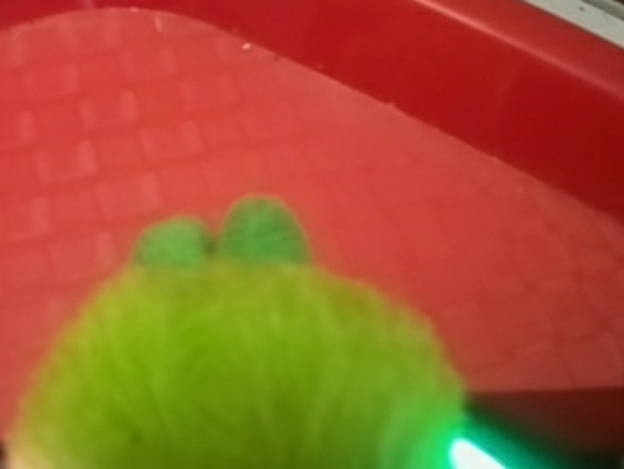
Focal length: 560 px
What's the camera depth reading for the spot at x=503, y=383? A rough figure will do. -> 8 cm
I want to know how far the spot at x=606, y=237 is from the camera. A rough figure will do. -> 9 cm
does the spot at x=563, y=119 exceed 17 cm in distance from the camera
Reply YES or NO. -> NO
I'd like the distance from the camera to the spot at x=585, y=51. A rough figure will do. -> 9 cm
I want to know how far the spot at x=558, y=331 is from the camera. A rough figure will do. -> 8 cm
